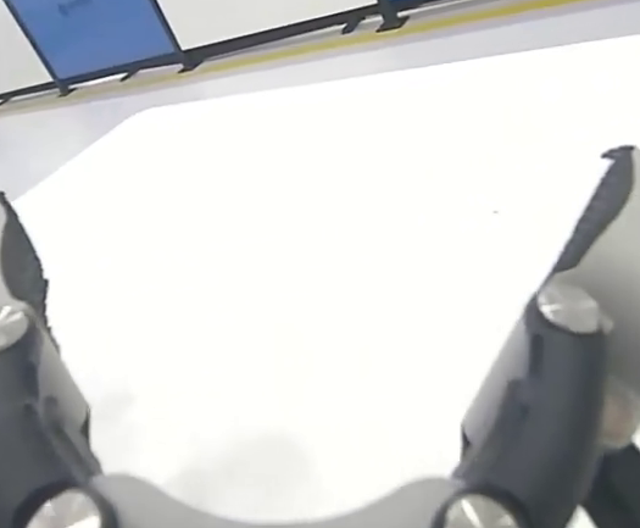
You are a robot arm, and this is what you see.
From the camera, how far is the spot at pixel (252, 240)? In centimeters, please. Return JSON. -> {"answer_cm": 37.9}
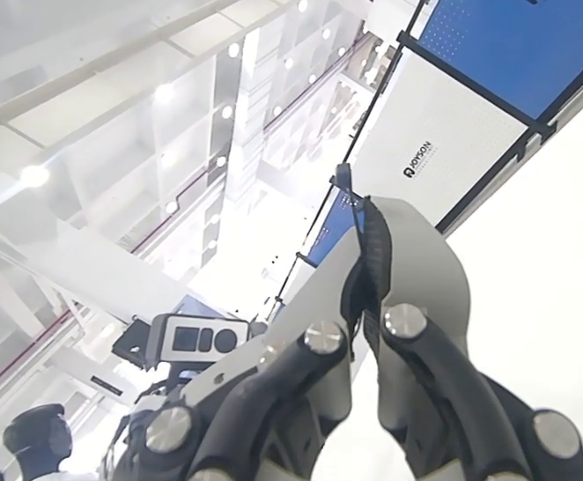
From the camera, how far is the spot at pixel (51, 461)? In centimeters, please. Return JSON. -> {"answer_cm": 149.7}
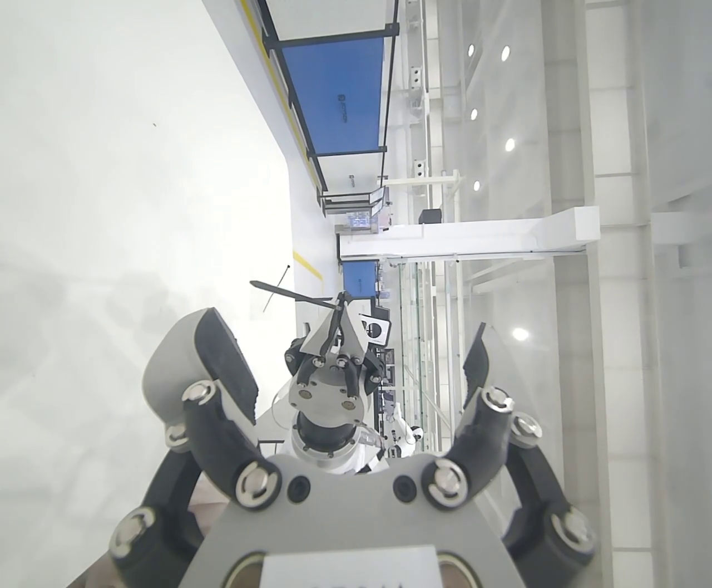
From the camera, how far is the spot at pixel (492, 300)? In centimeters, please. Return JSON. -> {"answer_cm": 371.6}
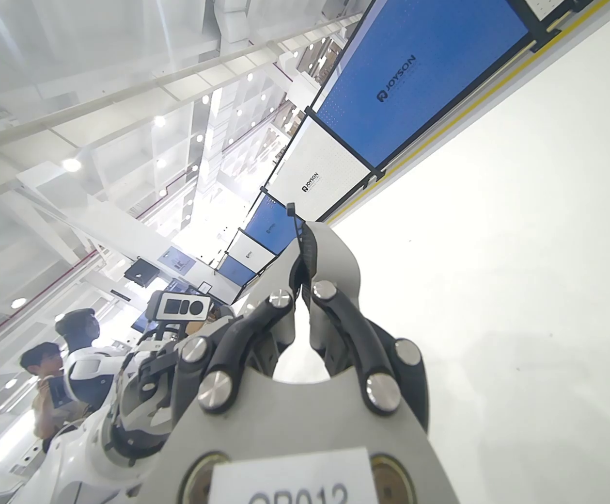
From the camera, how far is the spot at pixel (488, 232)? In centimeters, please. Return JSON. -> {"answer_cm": 20.3}
